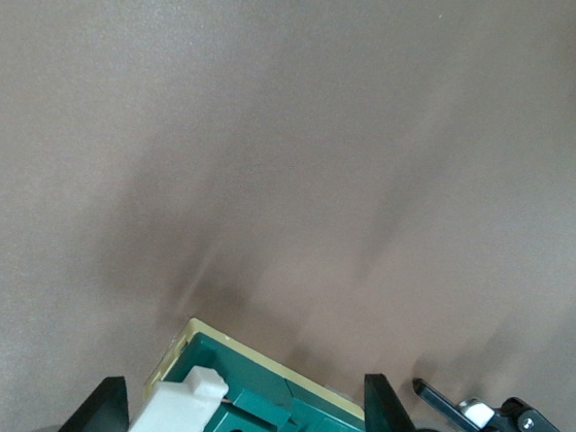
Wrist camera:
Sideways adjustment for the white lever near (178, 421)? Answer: 2.5 cm to the left.
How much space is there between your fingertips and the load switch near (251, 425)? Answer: Roughly 1.7 cm.
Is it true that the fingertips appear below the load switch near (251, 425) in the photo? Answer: No.
